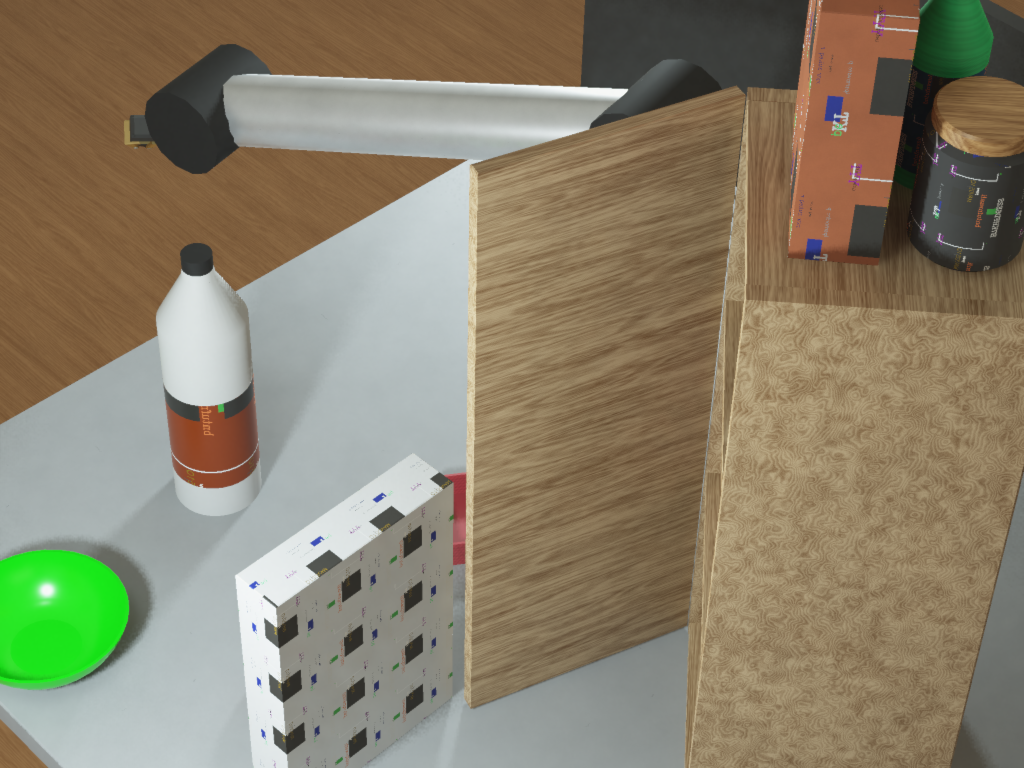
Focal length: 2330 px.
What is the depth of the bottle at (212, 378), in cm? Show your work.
Actual span ≈ 8.6 cm
Edges: (163, 383), (252, 375)
Apparent span = √((252 - 163)² + (383 - 375)²) = 89 px
Depth = focal length × actual span / apparent span = 2330 × 8.6 / 89 = 225.1 cm
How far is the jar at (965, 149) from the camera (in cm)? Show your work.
Actual span ≈ 13.7 cm
Edges: (965, 78), (965, 271)
Apparent span = 271 - 78 = 193 px
Depth = focal length × actual span / apparent span = 2330 × 13.7 / 193 = 165.4 cm
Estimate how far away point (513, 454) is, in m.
1.97
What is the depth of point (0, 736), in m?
3.15
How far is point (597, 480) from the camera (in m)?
2.04
